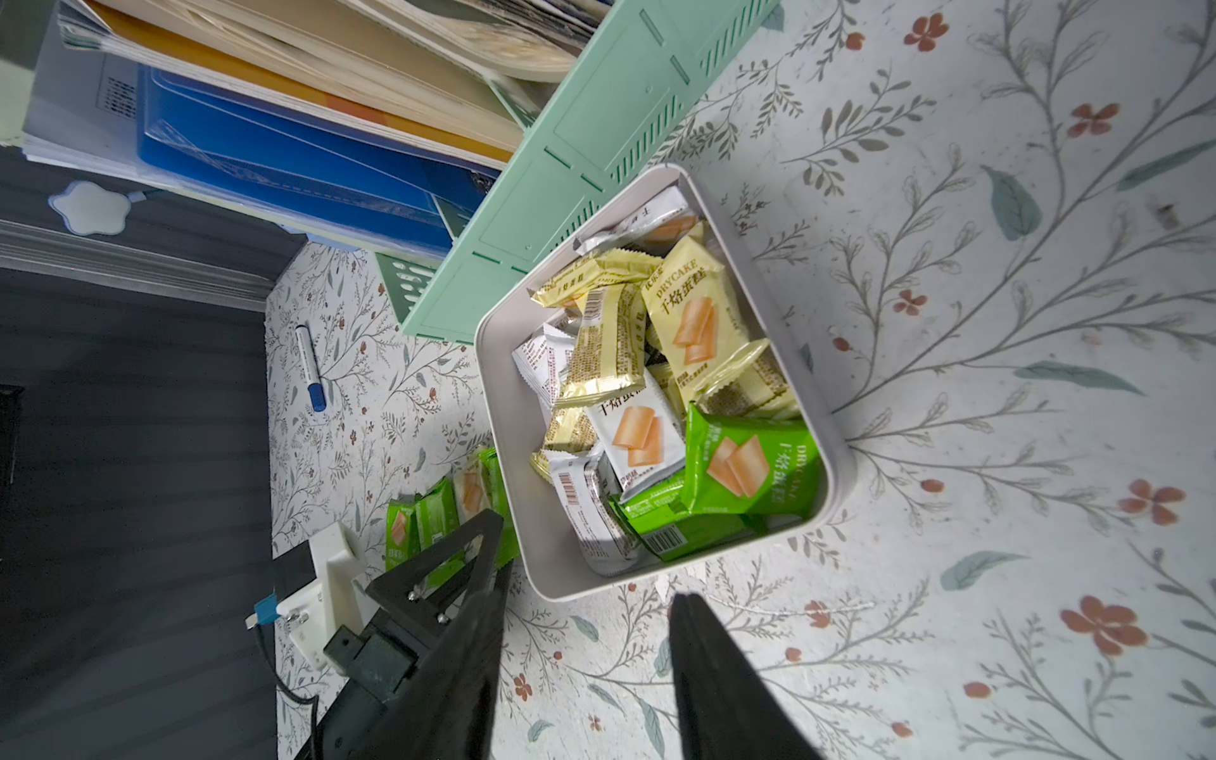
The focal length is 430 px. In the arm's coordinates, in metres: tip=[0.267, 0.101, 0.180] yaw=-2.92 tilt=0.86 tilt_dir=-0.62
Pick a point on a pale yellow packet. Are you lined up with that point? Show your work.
Pale yellow packet: at (614, 267)
Spot straight below the gripper: (774, 519)
Error right in the picture ≈ -0.072 m
Error up in the picture ≈ 0.126 m
Picture right, in the arm's axes = (cos(yaw), sin(yaw)) = (cos(-2.92), sin(-2.92)) = (-0.976, -0.220)
Picture up, in the arm's axes = (-sin(yaw), cos(yaw)) = (0.220, -0.976)
Move = error right · picture right + error up · picture up = -0.072 · (-0.976, -0.220) + 0.126 · (0.220, -0.976) = (0.098, -0.107) m
New position = tip + move = (0.267, 0.101) + (0.098, -0.107) = (0.365, -0.006) m
Length of the move = √(0.098² + (-0.107)²) = 0.145 m
Lined up (within 0.02 m)? 0.145 ≥ 0.02, so no
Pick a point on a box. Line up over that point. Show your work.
Box: at (563, 579)
Spot straight below the gripper: (774, 519)
Error right in the picture ≈ -0.125 m
Error up in the picture ≈ -0.047 m
Picture right, in the arm's axes = (cos(yaw), sin(yaw)) = (cos(-2.92), sin(-2.92)) = (-0.976, -0.220)
Picture up, in the arm's axes = (-sin(yaw), cos(yaw)) = (0.220, -0.976)
Move = error right · picture right + error up · picture up = -0.125 · (-0.976, -0.220) + (-0.047) · (0.220, -0.976) = (0.112, 0.073) m
New position = tip + move = (0.267, 0.101) + (0.112, 0.073) = (0.379, 0.174) m
Length of the move = √(0.112² + 0.073²) = 0.134 m
Already lined up (within 0.02 m)? 0.134 ≥ 0.02, so no
